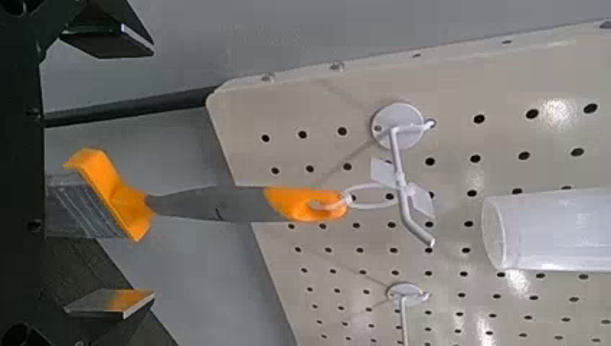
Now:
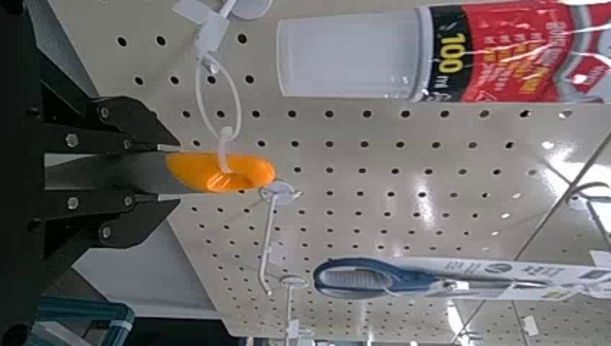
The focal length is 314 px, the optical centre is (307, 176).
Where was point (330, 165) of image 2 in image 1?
[465, 269]
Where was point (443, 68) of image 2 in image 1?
out of view
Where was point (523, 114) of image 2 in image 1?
out of view
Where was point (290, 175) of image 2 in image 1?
[419, 278]
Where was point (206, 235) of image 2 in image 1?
[322, 330]
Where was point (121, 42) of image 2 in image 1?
[274, 171]
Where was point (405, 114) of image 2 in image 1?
hidden
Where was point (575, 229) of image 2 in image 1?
out of view
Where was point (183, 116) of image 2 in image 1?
[320, 227]
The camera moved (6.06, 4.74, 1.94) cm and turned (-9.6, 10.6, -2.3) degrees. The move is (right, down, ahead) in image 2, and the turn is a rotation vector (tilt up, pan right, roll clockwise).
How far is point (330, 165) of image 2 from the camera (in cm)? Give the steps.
In image 1: (465, 269)
Lens distortion: small
With the camera's turn undone = (465, 269) rotated by (9.6, -10.6, 2.3) degrees = (391, 214)
Parallax in x = 391 - 330 = 61 px
Pixels from centre = 391 - 307 = 84 px
Depth = (focal length * move right - pixels from centre * move ahead) / parallax = (314 * 6.06 - 84 * 1.94) / 61 = (1902.84 - 162.96) / 61 = 1739.88 / 61 = 28.5 cm
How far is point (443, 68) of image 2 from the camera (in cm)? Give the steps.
In image 1: out of view, so can't triangulate
Depth by eye ~ 10.7 cm
